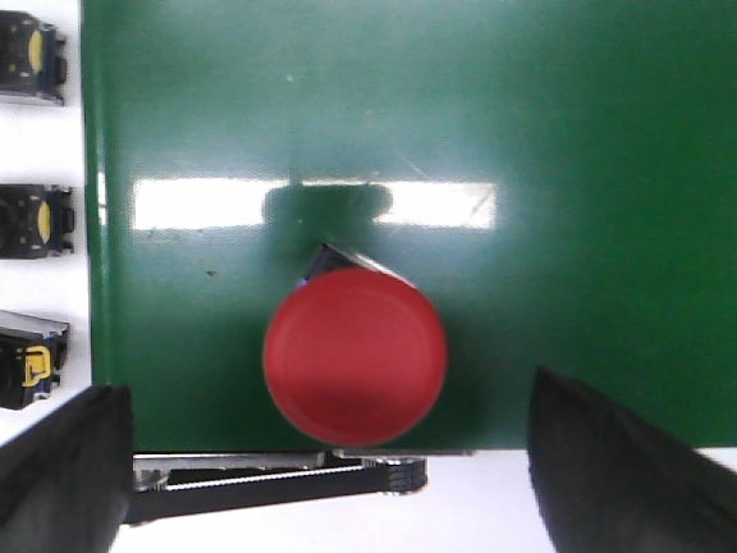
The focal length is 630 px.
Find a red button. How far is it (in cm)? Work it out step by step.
Position in the image: (355, 342)
Endpoints: (264, 357), (445, 357)
Size in the image = 445 - 264 = 181 px
True size ≈ 3.5 cm
Distance = focal length · true size / size in the image = 630 · 3.5 / 181 = 12.2 cm
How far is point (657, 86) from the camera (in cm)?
19.1
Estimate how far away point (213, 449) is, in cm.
20.8
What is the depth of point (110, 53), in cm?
19.5
